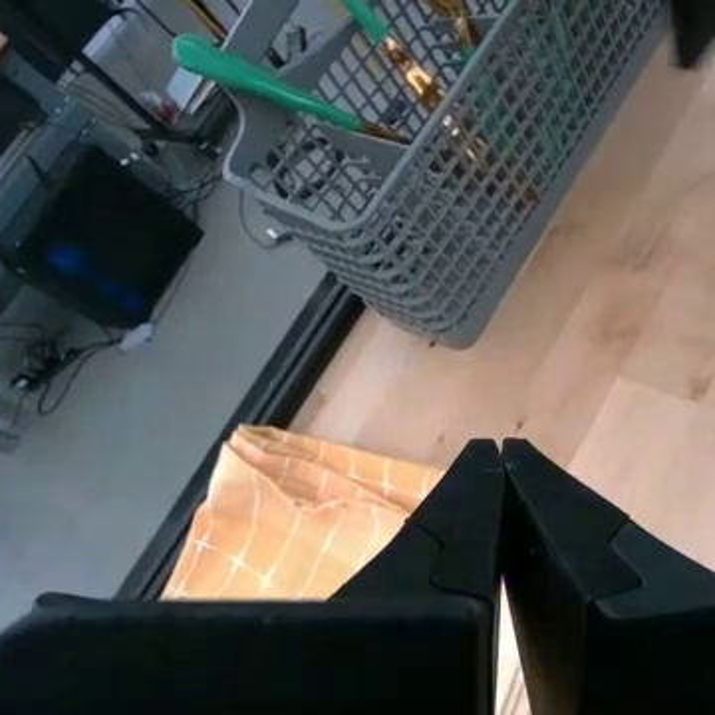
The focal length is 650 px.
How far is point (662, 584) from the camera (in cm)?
6.0
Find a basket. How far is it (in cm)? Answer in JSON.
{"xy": [422, 215], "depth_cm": 34.7}
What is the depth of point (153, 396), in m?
2.042
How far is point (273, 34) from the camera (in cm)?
36.1
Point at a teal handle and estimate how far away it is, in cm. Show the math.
Location: (201, 58)
Edges: (173, 42), (349, 130)
Size in the image = sqrt((349 - 173)^2 + (130 - 42)^2) = 197 px
True size ≈ 10.0 cm
Distance = focal length * true size / size in the image = 650 * 10.0 / 197 = 33.0 cm
